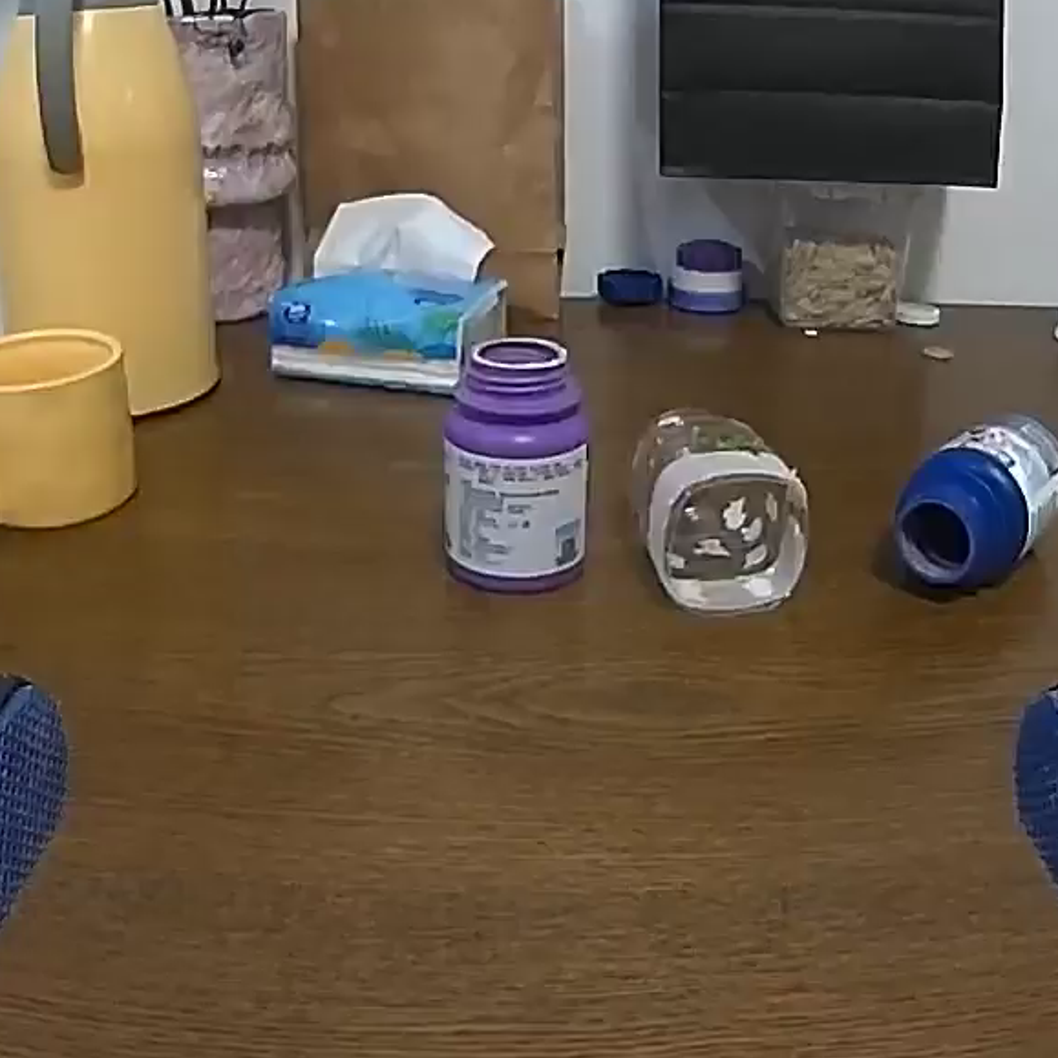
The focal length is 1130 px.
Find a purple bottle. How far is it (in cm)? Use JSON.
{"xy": [514, 488], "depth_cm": 45.7}
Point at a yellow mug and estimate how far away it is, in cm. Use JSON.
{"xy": [30, 433], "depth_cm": 50.0}
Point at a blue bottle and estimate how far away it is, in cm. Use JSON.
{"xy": [978, 503], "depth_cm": 44.7}
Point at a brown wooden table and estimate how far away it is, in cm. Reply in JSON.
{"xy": [545, 932], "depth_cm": 29.1}
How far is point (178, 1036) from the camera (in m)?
0.245
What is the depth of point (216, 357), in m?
0.722
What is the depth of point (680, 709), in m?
0.395
